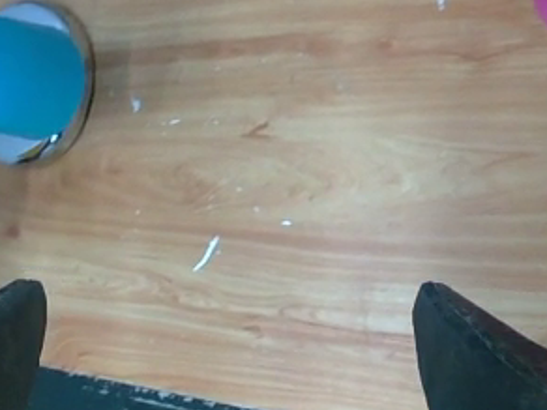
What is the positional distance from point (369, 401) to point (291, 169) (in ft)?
0.55

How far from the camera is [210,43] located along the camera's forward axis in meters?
0.56

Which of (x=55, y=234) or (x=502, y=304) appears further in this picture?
(x=55, y=234)

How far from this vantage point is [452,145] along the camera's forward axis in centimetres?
46.8

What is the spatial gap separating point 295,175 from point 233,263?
0.08 metres

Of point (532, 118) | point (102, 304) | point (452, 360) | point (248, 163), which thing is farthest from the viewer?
point (102, 304)

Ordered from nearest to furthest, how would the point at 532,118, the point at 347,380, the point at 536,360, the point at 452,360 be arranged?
the point at 536,360, the point at 452,360, the point at 532,118, the point at 347,380

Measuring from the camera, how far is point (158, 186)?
576 millimetres

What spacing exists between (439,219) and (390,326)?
3.06 inches

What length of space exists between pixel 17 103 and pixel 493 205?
31.2cm

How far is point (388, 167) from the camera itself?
0.49 meters

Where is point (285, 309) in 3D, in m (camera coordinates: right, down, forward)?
(0.008, 0.075, 0.521)

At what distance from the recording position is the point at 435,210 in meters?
0.47

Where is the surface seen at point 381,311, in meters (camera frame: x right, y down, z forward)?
(0.071, 0.071, 0.487)

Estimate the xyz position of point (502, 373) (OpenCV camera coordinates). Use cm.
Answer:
(3.1, 2.3, 9.8)

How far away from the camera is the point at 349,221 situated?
0.50m

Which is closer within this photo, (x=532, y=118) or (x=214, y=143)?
(x=532, y=118)

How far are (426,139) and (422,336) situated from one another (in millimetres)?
345

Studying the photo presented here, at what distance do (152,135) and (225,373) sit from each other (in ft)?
0.64

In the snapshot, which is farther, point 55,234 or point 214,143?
point 55,234

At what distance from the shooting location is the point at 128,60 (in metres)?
0.59

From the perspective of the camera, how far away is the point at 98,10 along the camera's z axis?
0.61 metres

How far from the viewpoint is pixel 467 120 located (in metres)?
0.46
